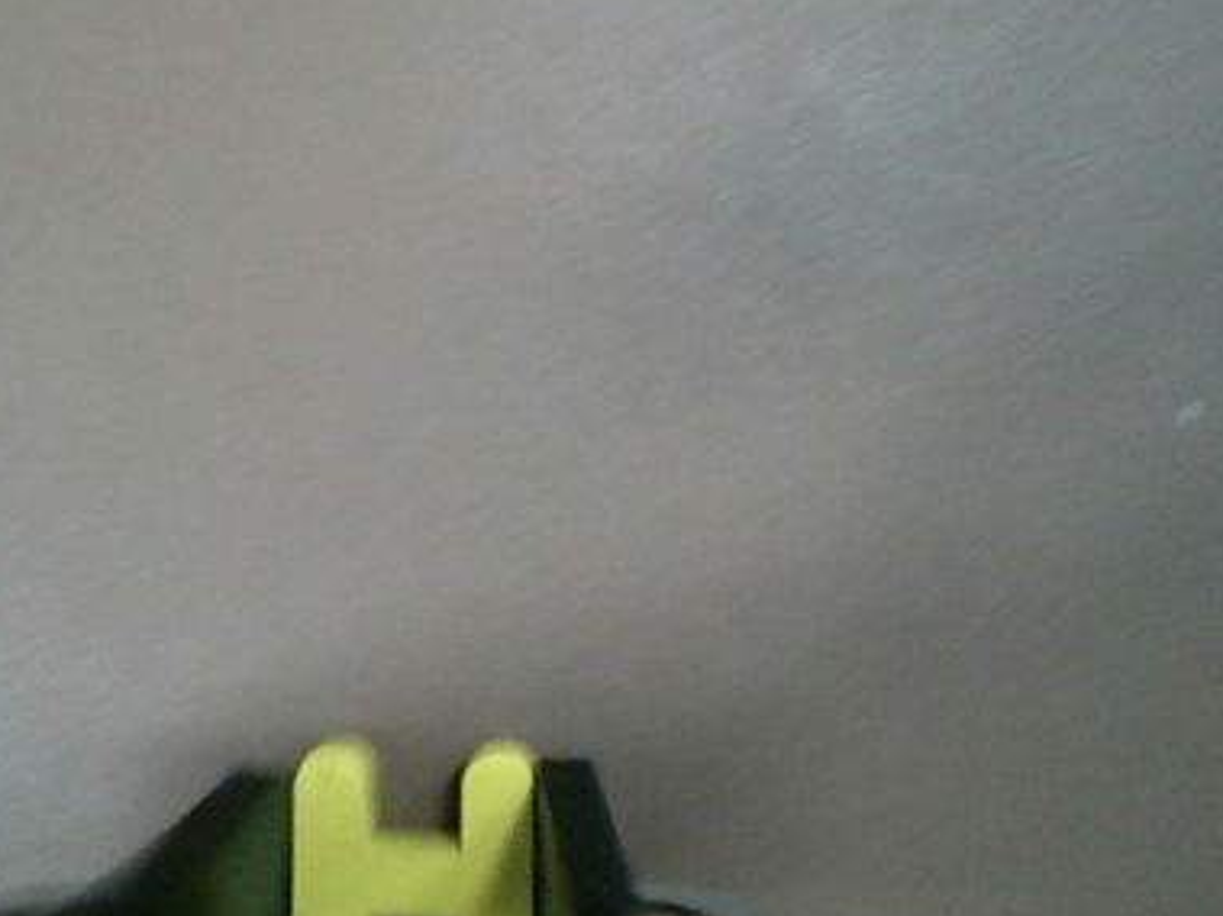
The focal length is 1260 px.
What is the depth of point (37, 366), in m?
0.165
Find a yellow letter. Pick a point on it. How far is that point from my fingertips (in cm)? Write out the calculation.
Where the fingertips would meet: pixel (406, 867), depth ≈ 16.4 cm
Yellow letter: pixel (363, 878), depth ≈ 14.7 cm
Ahead = object depth − fingertip depth = 14.7 − 16.4 = -1.7 cm
Right of the fingertips ≈ -0.4 cm
Down from the fingertips ≈ -0.5 cm
Total distance = √(ahead² + right² + down²) = √((-1.7)² + (-0.4)² + (-0.5)²) = 1.8 cm
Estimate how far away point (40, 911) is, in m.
0.160
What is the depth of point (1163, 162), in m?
0.161
